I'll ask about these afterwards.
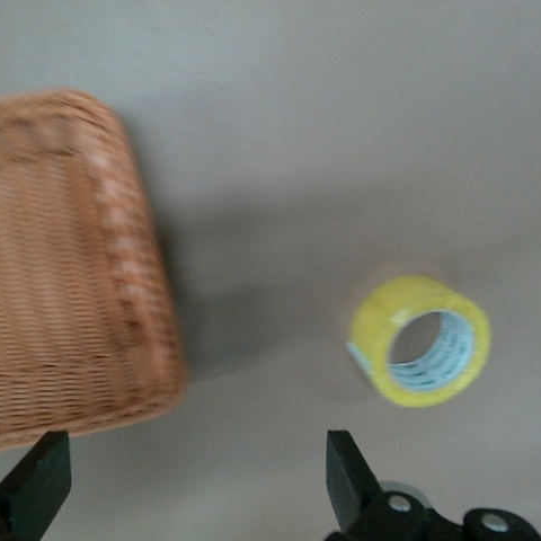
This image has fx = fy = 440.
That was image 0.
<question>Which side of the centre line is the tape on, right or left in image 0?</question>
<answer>right</answer>
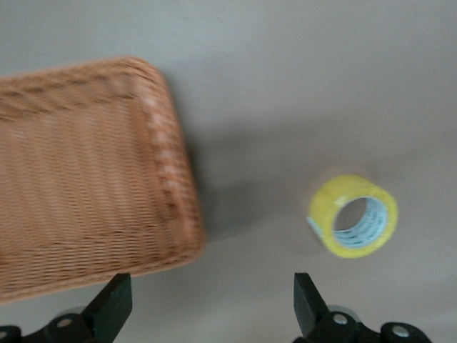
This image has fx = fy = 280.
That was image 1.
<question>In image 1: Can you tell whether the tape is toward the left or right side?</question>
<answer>right</answer>
